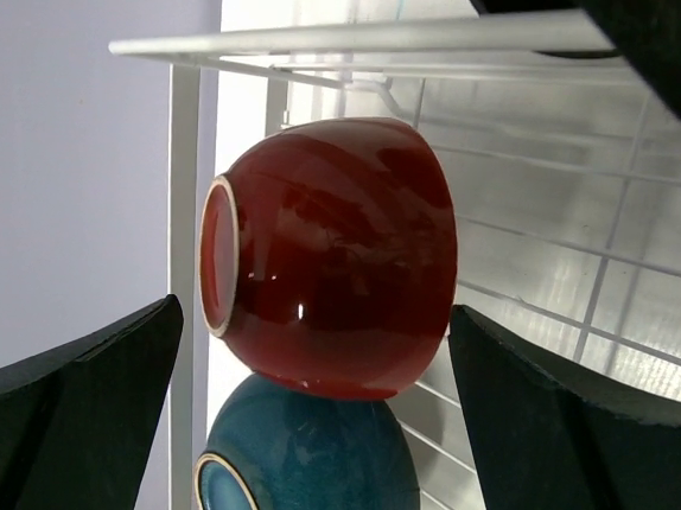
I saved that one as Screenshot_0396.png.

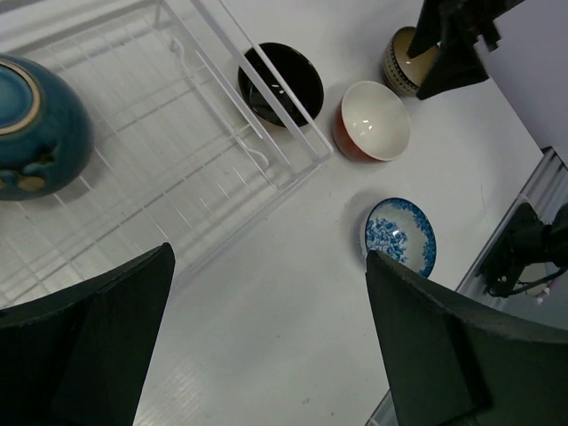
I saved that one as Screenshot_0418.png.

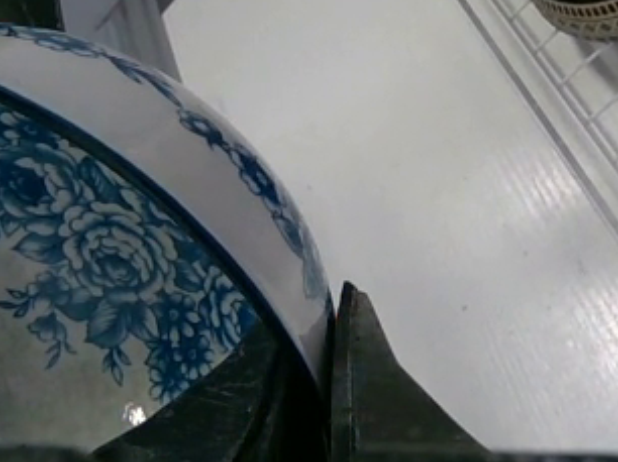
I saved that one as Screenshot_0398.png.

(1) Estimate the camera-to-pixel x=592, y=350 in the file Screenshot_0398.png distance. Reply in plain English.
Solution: The camera is 41.4 centimeters from pixel x=592, y=350 in the file Screenshot_0398.png.
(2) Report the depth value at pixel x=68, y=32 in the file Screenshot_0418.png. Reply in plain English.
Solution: Close to 38.7 centimeters.
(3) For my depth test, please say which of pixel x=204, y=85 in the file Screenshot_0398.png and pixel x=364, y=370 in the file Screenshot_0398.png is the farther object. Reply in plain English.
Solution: Pixel x=204, y=85 in the file Screenshot_0398.png sits farther back.
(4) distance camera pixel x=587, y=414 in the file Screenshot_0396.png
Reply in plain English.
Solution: Maybe 7.0 centimeters.
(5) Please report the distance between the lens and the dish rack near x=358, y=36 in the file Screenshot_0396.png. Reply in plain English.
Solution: 8.9 centimeters or so.
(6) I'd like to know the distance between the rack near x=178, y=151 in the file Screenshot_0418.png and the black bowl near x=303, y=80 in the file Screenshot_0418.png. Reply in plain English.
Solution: roughly 18.7 centimeters
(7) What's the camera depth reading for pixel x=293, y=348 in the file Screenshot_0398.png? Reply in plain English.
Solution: It's 10.9 centimeters away.
